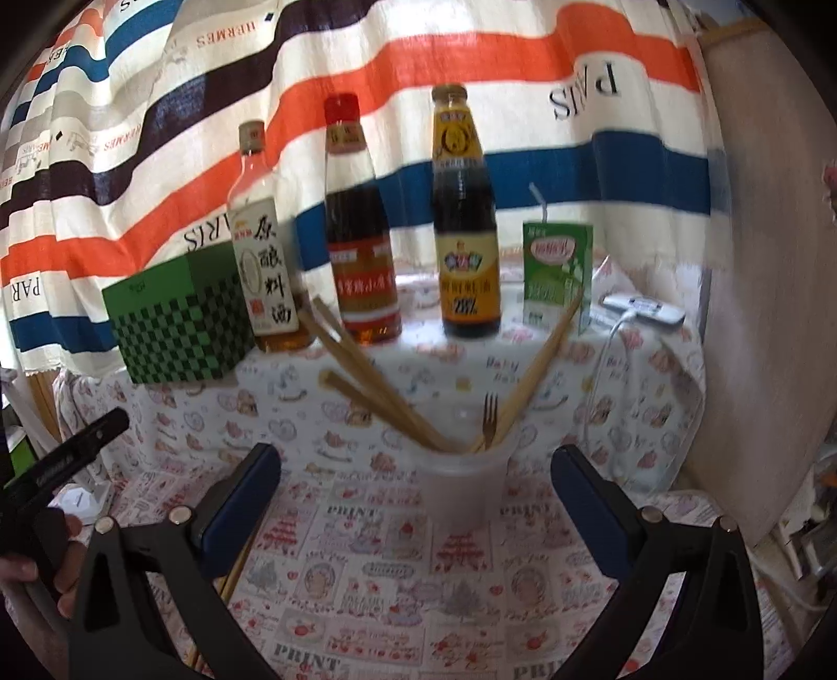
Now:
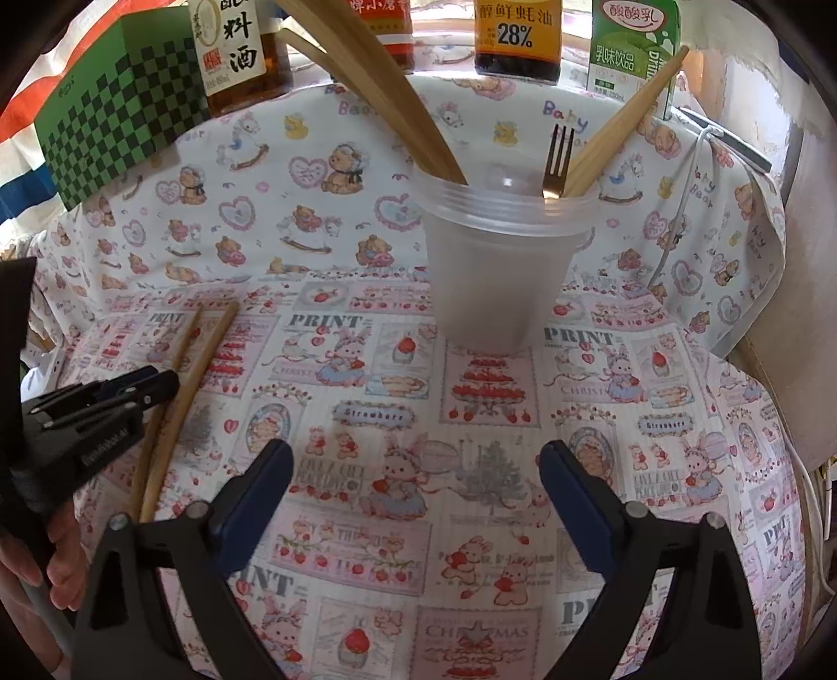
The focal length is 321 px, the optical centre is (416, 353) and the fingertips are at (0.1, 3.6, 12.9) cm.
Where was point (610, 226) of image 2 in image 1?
[547, 424]
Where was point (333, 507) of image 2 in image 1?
[365, 621]
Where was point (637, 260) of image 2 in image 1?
[576, 439]
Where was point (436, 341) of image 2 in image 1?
[426, 525]
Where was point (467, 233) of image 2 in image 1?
[435, 475]
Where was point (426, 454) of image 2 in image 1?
[421, 590]
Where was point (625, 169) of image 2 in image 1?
[551, 386]
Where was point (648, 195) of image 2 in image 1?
[573, 395]
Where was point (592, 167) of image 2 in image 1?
[519, 403]
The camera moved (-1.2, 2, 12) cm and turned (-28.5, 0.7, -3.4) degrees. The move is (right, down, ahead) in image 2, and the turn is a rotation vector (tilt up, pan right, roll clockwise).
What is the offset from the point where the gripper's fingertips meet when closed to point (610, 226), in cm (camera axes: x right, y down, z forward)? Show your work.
In image 1: (547, 424)
Lens distortion: too large to triangulate
Estimated depth ~ 19.5 cm
Right of the camera ~ 14.6 cm
Down from the camera ~ -9.6 cm
From the fingertips = (right, down, depth) - fingertips = (14.6, -9.6, 19.5) - (0.1, 3.6, 12.9) = (14.5, -13.2, 6.6) cm
Between the fingers? no
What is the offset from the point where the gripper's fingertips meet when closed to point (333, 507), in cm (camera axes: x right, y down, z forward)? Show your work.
In image 1: (365, 621)
Lens distortion: too large to triangulate
Estimated depth ~ 13.4 cm
Right of the camera ~ -3.9 cm
Down from the camera ~ 7.2 cm
From the fingertips = (right, down, depth) - fingertips = (-3.9, 7.2, 13.4) - (0.1, 3.6, 12.9) = (-4.0, 3.6, 0.5) cm
Between the fingers? no
